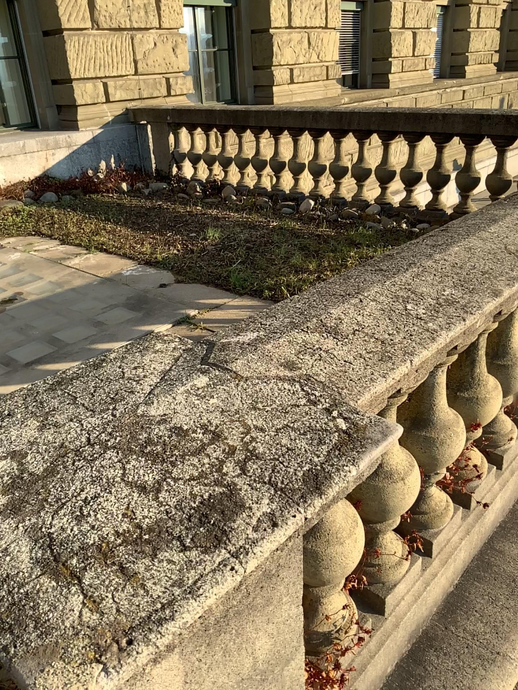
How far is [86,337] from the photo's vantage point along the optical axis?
2949 millimetres

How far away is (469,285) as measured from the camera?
1.22m

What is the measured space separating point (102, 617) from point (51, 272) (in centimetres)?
367

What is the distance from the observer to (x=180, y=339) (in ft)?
3.27

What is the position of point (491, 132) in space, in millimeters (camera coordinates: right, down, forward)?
(1814, -1599, 4461)

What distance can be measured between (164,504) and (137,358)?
363mm

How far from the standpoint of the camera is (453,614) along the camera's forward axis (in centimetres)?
172

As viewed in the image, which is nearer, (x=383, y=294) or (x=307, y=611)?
(x=383, y=294)

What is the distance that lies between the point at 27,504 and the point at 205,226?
4.21 m

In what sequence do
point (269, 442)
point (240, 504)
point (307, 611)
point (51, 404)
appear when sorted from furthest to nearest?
point (307, 611)
point (51, 404)
point (269, 442)
point (240, 504)

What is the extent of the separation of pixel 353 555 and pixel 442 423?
19.6 inches

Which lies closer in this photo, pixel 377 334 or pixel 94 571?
pixel 94 571

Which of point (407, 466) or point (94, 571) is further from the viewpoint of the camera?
point (407, 466)

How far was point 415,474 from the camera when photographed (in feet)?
5.10

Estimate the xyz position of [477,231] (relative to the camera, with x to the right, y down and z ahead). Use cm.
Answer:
(59, -28, 154)

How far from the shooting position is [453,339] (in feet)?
3.62

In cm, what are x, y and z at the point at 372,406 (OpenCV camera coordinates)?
(18, 11, 89)

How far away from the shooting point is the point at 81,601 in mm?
534

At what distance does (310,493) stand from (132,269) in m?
3.42

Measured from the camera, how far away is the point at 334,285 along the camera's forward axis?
1.19 metres

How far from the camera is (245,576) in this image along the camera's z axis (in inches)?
22.9

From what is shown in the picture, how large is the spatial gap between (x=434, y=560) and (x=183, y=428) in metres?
1.24

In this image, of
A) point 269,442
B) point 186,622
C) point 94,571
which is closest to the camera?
point 186,622
